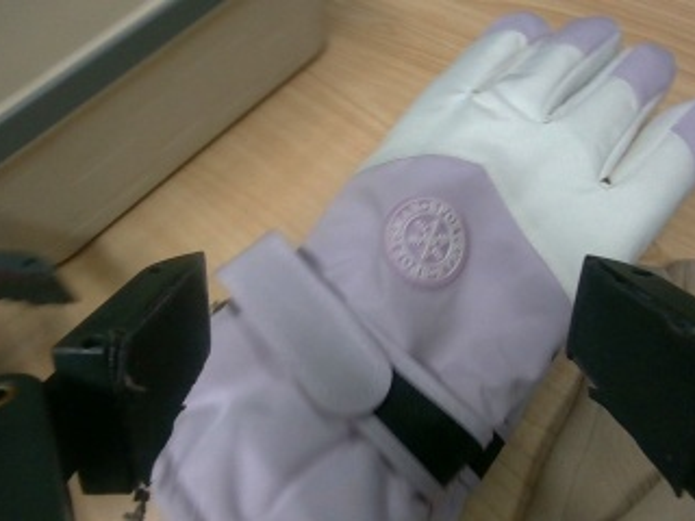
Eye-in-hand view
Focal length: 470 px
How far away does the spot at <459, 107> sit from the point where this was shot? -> 17.8 cm
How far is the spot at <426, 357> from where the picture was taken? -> 14.8 cm
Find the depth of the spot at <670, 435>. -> 7.0 cm
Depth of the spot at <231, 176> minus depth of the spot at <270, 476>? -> 14.2 cm
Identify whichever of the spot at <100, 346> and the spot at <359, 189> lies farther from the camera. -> the spot at <359, 189>
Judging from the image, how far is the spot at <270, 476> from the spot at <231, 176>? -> 18.7 cm
